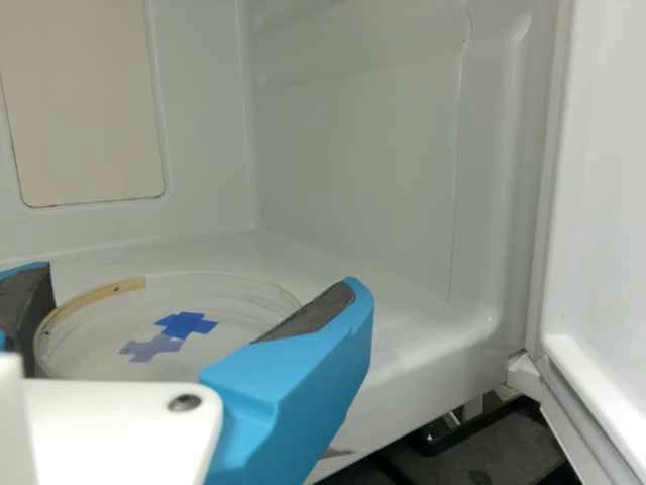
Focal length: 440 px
**Tell me how far into the scene the surface at (34, 179) sits, measured from the camera. Use metres. No need to be exact.**
0.33 metres

**Where along the depth axis is the surface at (322, 227), counting from the camera (metres)? No need to be exact.**
0.34 metres

**I'd like the distance from the camera to the surface at (178, 175). Use metres. No need to be exact.**
0.39 metres

**Please report the distance between the lens and the surface at (393, 101). Use metres. No need to be exact.**
0.26 metres

**Tell me the distance between the surface at (393, 101) and the surface at (322, 227). Use metres. No need to be exact.**
0.12 metres

